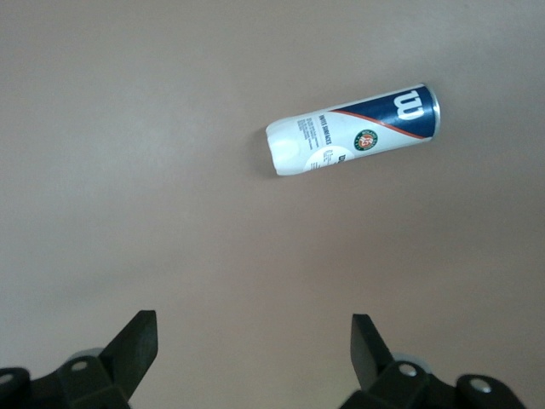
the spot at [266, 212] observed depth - 50.9 centimeters.
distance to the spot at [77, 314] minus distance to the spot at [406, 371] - 45.2 centimeters.
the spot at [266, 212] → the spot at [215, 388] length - 35.1 centimeters.
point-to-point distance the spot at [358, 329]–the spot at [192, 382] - 56.2 centimeters.
